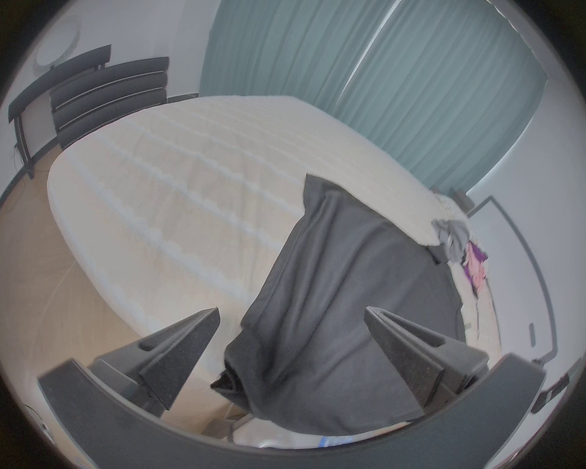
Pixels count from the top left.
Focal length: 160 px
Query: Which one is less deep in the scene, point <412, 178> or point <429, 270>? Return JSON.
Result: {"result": "point <429, 270>"}
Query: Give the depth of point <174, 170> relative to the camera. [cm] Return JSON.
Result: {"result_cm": 20.1}
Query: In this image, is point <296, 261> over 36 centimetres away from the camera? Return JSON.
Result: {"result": false}
